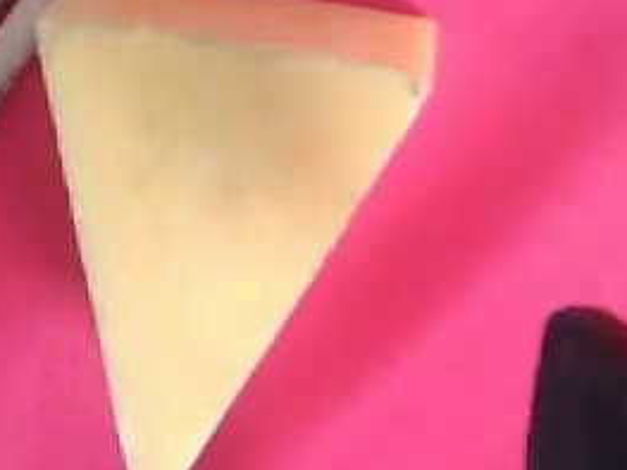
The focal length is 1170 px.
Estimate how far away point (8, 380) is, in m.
0.199
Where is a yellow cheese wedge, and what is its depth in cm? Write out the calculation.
Location: (230, 120)
Opposite edges: (53, 113), (314, 277)
Apparent size = √((314 - 53)² + (277 - 113)²) = 308 px
Real size ≈ 3.9 cm
Depth = focal length · real size / apparent size = 1170 · 3.9 / 308 = 14.8 cm
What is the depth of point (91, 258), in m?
0.153
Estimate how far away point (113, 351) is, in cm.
15.4
